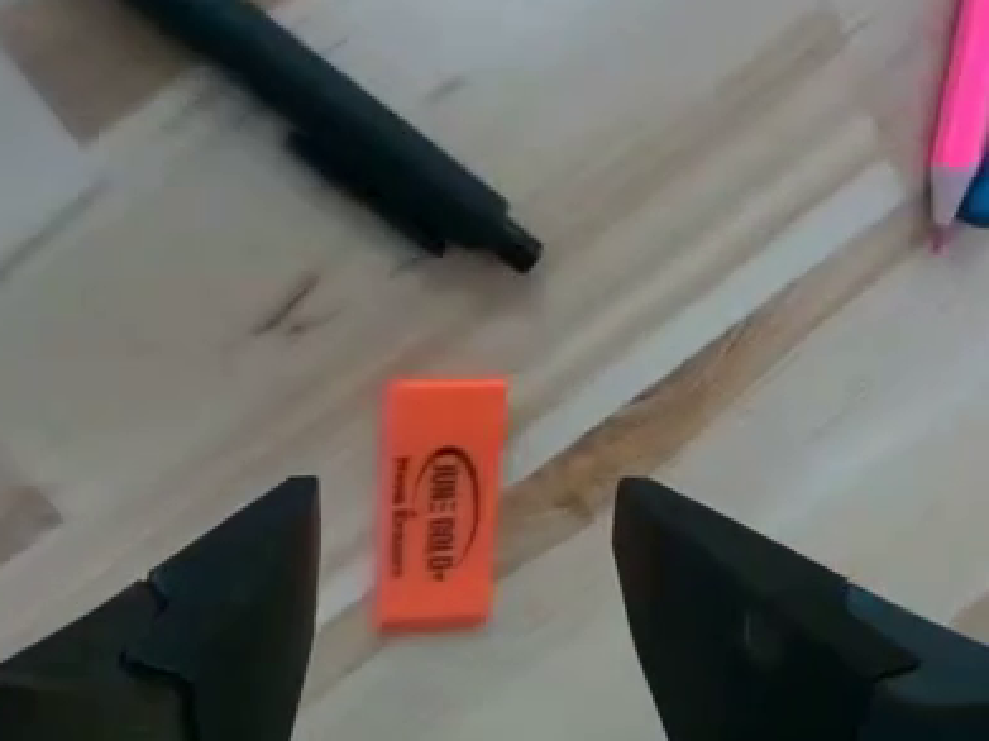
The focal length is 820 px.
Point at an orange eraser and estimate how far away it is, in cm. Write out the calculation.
Pixel: (443, 428)
Edge pixels: (378, 500), (496, 507)
Apparent size = sqrt((496 - 378)^2 + (507 - 500)^2) = 118 px
Physical size: about 2.1 cm
Distance from the camera = focal length * physical size / apparent size = 820 * 2.1 / 118 = 14.6 cm
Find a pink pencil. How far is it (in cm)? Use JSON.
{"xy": [985, 29], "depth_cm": 14.1}
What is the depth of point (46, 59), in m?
0.114
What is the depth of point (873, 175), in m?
0.147
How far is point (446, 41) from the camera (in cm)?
12.5
